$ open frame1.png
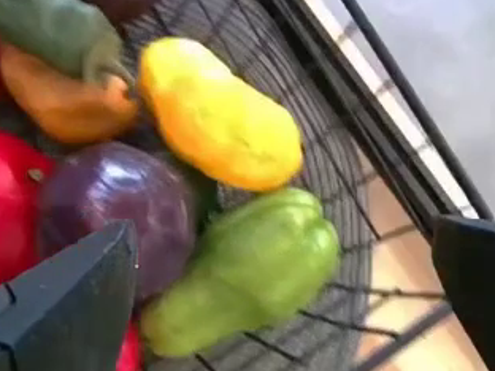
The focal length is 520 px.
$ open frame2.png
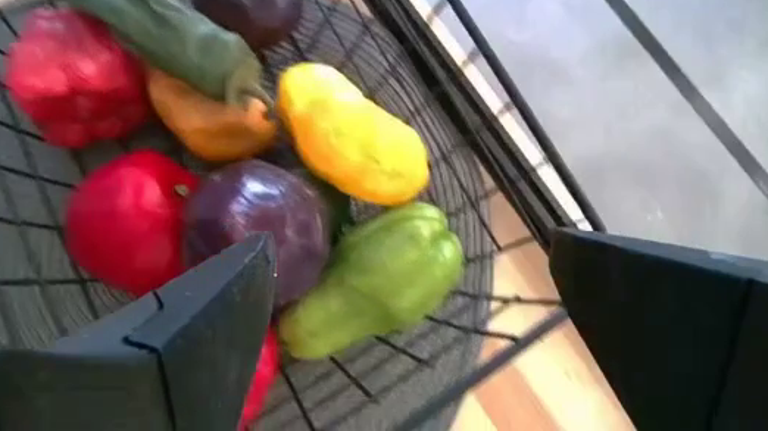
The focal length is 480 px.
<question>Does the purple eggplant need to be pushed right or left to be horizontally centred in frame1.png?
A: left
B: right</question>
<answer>B</answer>
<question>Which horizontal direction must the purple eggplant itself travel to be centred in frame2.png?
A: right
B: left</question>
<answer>A</answer>
